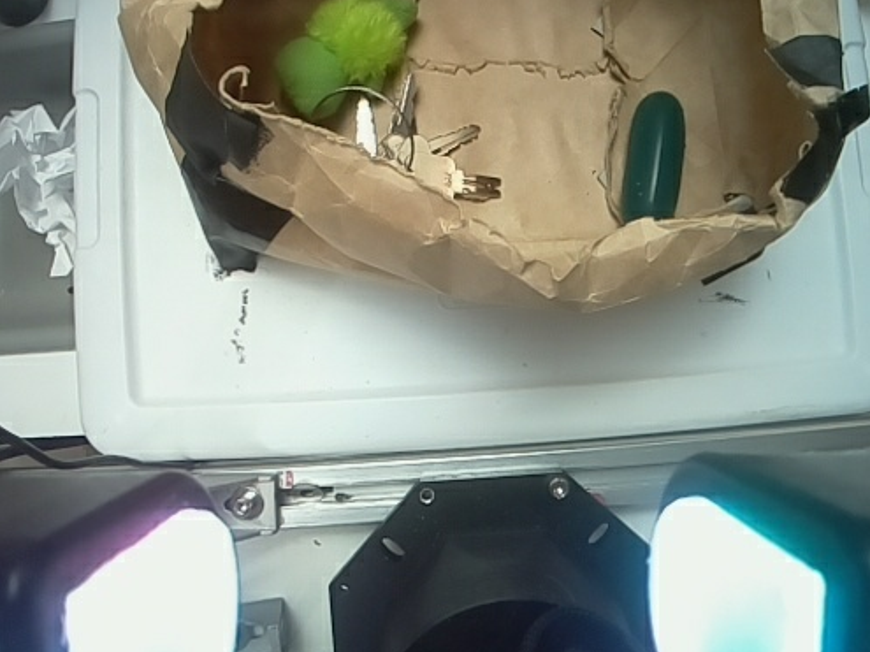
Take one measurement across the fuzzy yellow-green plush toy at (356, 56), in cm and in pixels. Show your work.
Actual size ~ 4.3 cm
Endpoints: (311, 18), (384, 81)
Apparent size = sqrt((384 - 311)**2 + (81 - 18)**2) = 96 px
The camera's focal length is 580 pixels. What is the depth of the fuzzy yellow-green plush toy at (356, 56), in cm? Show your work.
Distance = focal length * actual size / apparent size = 580 * 4.3 / 96 = 26.0 cm
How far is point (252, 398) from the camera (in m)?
0.282
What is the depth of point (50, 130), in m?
0.313
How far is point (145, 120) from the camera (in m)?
0.291
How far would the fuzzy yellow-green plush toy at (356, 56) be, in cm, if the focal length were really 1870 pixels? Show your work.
Distance = focal length * actual size / apparent size = 1870 * 4.3 / 96 = 83.8 cm
